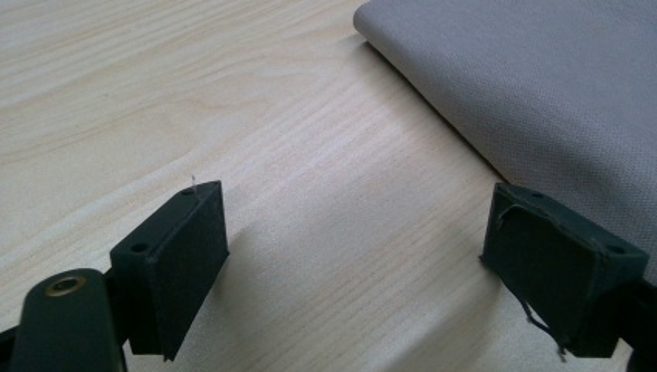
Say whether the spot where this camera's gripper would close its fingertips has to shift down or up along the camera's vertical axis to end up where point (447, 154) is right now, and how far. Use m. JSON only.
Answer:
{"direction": "up", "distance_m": 0.018}

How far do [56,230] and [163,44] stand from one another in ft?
0.29

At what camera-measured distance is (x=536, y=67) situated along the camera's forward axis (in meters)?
0.10

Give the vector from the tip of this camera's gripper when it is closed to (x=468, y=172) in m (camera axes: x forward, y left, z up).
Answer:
(0.003, -0.038, 0.011)

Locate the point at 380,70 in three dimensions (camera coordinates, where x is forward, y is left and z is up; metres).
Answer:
(0.139, -0.022, 0.048)

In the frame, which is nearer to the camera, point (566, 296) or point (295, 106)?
point (566, 296)

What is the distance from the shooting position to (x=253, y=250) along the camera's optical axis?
4.03 inches

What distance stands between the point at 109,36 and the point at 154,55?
27 mm

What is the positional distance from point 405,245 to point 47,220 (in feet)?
0.38

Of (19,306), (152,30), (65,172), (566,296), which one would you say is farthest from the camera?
(152,30)

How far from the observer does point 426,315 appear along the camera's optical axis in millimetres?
93

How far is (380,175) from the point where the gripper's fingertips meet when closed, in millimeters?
13

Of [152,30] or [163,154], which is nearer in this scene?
[163,154]

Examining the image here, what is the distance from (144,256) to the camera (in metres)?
0.06

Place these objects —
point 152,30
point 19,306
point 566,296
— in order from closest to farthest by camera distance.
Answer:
point 566,296 → point 19,306 → point 152,30

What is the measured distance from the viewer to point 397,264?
100mm

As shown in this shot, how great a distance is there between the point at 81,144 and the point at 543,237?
5.75 inches

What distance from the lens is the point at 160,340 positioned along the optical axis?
6.0 cm

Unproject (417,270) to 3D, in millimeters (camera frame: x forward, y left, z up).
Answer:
(99, -27, -25)

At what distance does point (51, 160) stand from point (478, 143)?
5.85 inches

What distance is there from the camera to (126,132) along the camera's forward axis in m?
0.12

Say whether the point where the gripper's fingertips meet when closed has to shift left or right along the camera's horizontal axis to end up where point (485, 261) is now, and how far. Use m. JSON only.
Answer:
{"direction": "right", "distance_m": 0.036}

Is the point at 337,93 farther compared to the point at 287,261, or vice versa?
the point at 337,93

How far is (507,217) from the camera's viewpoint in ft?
0.26

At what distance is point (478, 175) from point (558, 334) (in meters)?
0.06

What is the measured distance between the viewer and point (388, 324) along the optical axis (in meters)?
0.09

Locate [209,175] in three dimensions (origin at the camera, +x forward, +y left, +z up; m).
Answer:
(0.115, 0.040, 0.003)
